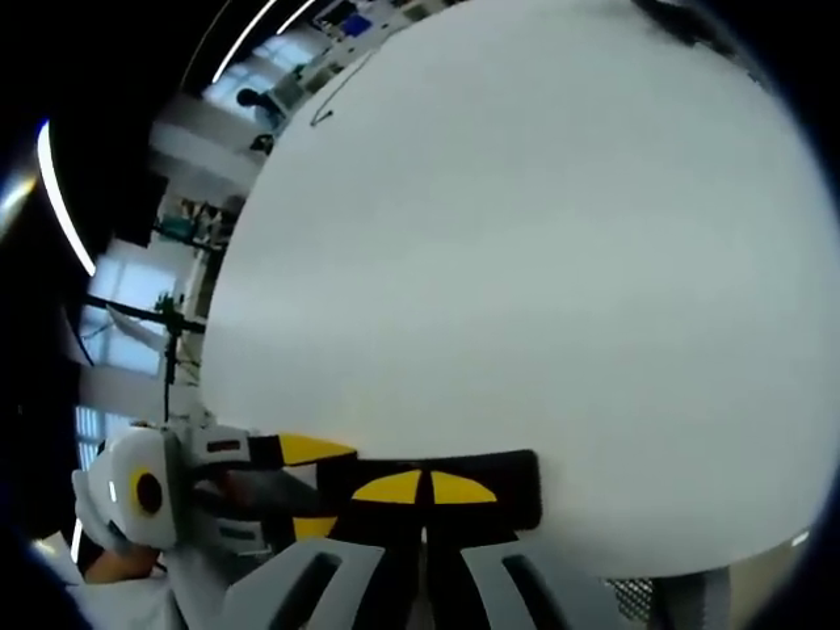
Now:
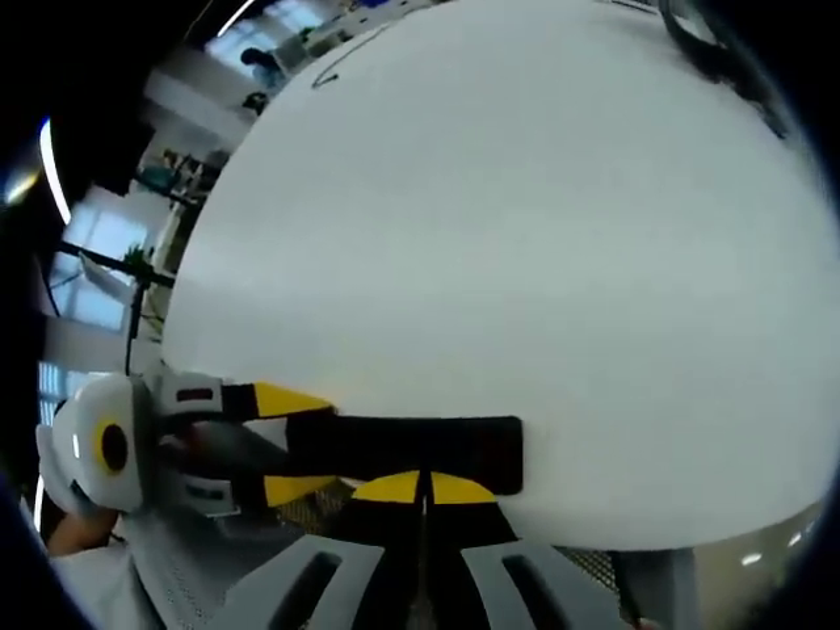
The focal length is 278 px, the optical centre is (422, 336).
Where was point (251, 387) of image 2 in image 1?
[276, 438]
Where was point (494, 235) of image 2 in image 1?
[492, 265]
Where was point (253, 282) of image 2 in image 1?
[278, 330]
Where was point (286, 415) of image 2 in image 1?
[314, 461]
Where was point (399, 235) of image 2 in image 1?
[403, 276]
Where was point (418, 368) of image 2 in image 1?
[431, 407]
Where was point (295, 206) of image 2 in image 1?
[308, 253]
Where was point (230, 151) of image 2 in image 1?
[245, 195]
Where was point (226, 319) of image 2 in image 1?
[257, 365]
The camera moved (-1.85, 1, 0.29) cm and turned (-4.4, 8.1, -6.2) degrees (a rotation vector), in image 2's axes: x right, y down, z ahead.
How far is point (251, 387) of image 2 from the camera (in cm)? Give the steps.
Same point in image 1: (276, 438)
Lens distortion: too large to triangulate
Depth by eye ≈ 12.5 cm
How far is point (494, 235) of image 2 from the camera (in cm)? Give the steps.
Same point in image 1: (492, 265)
Lens distortion: small
Without the rotation = (492, 265) rotated by (4.4, -8.1, 6.2) degrees = (461, 250)
Disparity in x = 461 − 494 = -33 px
Pixels from centre = 461 − 422 = 39 px
Depth = (focal length × move right − pixels from centre × move ahead) / disparity = (278 × (-1.85) − 39 × 0.29) / (-33) = (-514.3 − 11.31) / (-33) = -525.61 / (-33) = 15.9 cm
